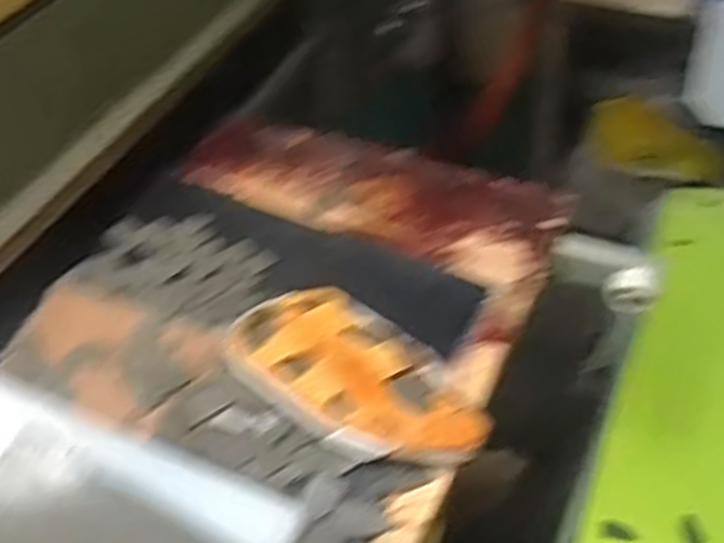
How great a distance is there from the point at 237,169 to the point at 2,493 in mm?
440

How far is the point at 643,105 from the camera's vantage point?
5.455 feet

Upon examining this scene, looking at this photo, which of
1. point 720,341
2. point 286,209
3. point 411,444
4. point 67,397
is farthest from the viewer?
point 720,341

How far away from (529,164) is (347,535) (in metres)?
1.357

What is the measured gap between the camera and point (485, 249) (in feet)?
2.628

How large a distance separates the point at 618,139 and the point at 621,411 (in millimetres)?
890

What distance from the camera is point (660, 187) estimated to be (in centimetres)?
168.2

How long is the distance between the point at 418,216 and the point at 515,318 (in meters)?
0.163

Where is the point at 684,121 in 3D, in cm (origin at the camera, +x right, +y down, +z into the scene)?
(61.3, -28.5, 161.2)

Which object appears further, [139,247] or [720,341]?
[720,341]

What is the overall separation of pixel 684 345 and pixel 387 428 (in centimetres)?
58.2

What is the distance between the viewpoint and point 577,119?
1721mm

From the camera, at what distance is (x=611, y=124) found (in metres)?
1.733

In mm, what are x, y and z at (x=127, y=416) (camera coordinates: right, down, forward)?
(-187, 116, 681)

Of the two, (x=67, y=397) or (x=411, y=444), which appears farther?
(x=67, y=397)

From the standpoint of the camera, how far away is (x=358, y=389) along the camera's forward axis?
25.42 inches

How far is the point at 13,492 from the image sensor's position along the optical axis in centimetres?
56.3

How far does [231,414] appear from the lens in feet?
2.206

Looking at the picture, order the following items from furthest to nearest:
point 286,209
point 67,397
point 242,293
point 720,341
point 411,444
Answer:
point 720,341 → point 286,209 → point 242,293 → point 67,397 → point 411,444

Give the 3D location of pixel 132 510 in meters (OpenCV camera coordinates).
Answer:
(-0.152, 0.159, 0.566)

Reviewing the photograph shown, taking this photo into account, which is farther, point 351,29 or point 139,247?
point 351,29

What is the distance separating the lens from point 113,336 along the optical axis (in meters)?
0.739

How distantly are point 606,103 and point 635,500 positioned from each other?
99.9cm
